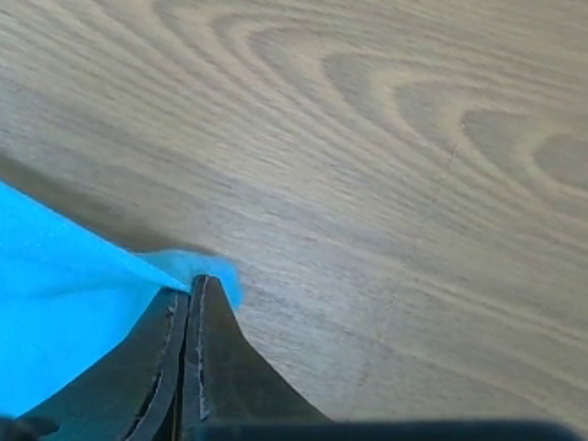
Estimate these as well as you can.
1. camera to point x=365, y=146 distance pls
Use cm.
19.2 centimetres
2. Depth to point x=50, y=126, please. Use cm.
17.4 centimetres
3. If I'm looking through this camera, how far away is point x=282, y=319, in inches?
7.3 inches
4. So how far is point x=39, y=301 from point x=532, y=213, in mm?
134 millimetres
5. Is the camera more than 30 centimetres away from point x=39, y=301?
Nope
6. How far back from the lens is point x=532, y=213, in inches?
8.0 inches
